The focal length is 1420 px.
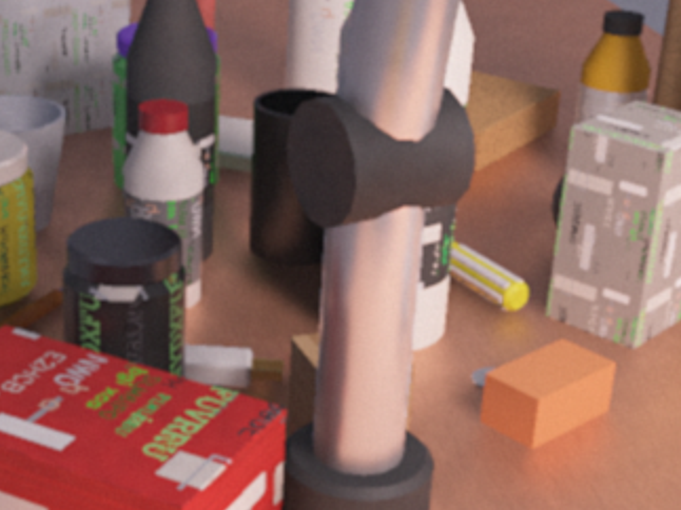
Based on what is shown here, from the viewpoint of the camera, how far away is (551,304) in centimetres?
91.7

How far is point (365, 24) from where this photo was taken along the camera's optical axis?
586 millimetres

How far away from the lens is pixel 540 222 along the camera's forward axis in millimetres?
1066

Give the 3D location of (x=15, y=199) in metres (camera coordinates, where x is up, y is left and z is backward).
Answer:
(0.034, 0.199, -0.861)

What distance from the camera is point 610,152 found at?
859 millimetres

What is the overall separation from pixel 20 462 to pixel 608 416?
0.347 meters

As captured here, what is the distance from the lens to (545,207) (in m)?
1.093

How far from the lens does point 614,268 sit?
88.0 centimetres

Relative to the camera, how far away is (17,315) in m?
0.856

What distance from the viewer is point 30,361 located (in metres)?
0.698

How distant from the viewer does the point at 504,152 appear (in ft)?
3.906

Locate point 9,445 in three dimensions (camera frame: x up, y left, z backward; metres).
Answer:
(-0.086, 0.148, -0.626)

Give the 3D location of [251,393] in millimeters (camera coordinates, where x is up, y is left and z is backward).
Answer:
(-79, 51, -809)
